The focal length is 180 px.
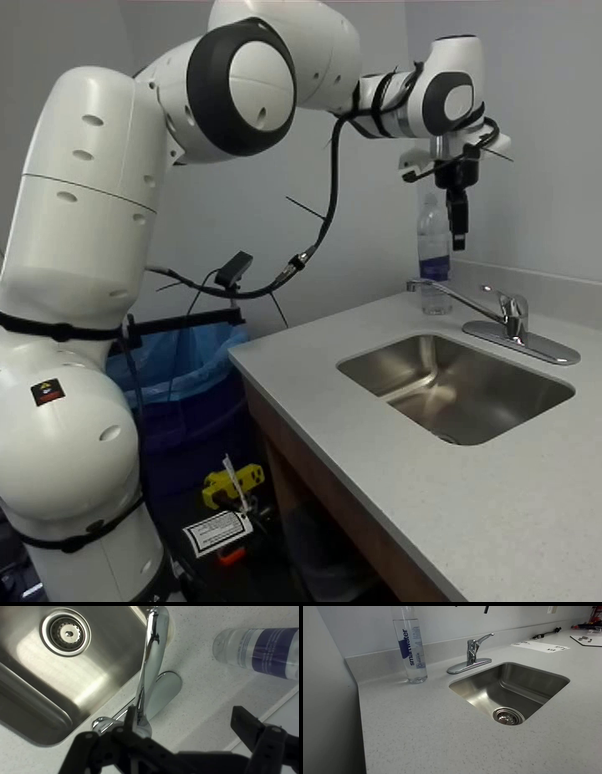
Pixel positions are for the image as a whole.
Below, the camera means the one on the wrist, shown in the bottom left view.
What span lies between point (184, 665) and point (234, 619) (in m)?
0.142

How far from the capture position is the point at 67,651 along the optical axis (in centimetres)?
47.1

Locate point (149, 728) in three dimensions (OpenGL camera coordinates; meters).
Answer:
(0.000, -0.067, -0.310)

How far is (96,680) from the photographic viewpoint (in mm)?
500

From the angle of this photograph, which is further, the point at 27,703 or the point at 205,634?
the point at 27,703

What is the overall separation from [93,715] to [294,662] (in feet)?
1.142

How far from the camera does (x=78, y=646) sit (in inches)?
18.67

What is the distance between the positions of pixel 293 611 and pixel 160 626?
386mm

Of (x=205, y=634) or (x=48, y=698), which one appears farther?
(x=48, y=698)

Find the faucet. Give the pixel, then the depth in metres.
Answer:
[152,665], 0.237 metres

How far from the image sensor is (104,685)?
50.4 cm

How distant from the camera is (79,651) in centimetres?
47.6

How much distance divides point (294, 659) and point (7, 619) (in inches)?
22.23

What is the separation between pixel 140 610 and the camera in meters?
0.450

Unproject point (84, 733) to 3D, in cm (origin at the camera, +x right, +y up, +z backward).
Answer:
(-4.0, -2.7, -10.8)

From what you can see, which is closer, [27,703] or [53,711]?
[27,703]

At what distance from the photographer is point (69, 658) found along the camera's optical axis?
474mm

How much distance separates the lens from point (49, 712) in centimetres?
46.8
